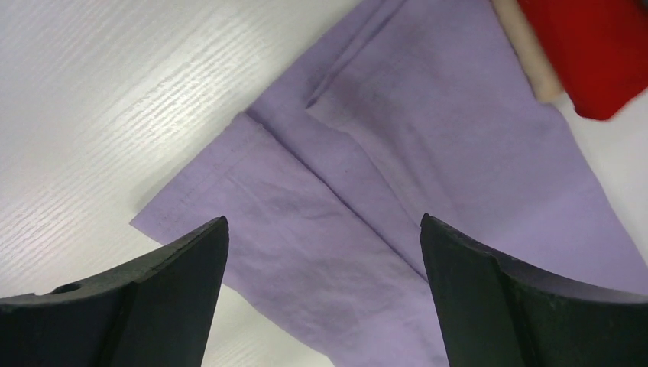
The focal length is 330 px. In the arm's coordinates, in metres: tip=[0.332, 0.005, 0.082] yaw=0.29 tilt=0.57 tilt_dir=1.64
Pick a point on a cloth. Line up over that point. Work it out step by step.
Cloth: pixel (592, 32)
Going straight down, the gripper lands at: (311, 179)
Offset right in the image ≈ 0.127 m
Offset up in the image ≈ 0.083 m
Image right, in the arm's axes = (cos(yaw), sin(yaw)) = (cos(0.29), sin(0.29)) = (0.958, 0.286)
Image up, in the arm's axes = (-sin(yaw), cos(yaw)) = (-0.286, 0.958)
Move = offset right × image right + offset up × image up = 0.127 × (0.958, 0.286) + 0.083 × (-0.286, 0.958) = (0.098, 0.116) m
Goal = tip + move = (0.332, 0.005) + (0.098, 0.116) = (0.430, 0.121) m
Length of the move = √(0.098² + 0.116²) = 0.152 m
Lined up before moving (within 0.02 m)? 0.152 ≥ 0.02, so no
